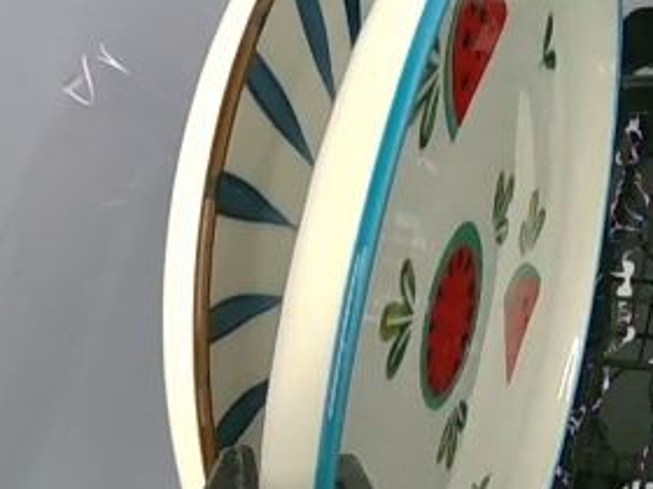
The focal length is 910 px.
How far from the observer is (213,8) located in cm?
44.3

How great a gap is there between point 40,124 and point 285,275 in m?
0.208

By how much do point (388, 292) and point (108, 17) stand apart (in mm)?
255

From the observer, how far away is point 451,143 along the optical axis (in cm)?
19.3

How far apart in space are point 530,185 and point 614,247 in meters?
0.330

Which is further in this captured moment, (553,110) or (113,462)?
(113,462)

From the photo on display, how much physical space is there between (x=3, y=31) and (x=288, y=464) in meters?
0.273

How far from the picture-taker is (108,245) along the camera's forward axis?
39.2 cm

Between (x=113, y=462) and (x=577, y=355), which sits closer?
(x=577, y=355)

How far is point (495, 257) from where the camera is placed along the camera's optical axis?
0.753 ft

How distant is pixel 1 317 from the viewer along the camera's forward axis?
0.344 m

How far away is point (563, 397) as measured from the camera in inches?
10.72

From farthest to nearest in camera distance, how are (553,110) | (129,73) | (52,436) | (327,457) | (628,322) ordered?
(628,322), (129,73), (52,436), (553,110), (327,457)

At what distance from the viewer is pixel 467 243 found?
0.211 metres

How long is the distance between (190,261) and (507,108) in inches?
3.84

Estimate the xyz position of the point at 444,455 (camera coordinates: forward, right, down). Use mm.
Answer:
(222, 29, 52)

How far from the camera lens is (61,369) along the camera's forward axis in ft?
1.222

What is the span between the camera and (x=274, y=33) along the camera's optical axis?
0.171 m

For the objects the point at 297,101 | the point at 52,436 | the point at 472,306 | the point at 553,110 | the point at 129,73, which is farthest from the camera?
the point at 129,73

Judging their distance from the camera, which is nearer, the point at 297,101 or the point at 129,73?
the point at 297,101

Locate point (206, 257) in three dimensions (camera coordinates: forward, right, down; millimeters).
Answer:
(152, -20, 2)

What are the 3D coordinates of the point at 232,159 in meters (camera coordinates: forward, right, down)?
(0.160, -0.016, -0.014)

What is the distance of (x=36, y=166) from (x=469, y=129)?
0.694ft
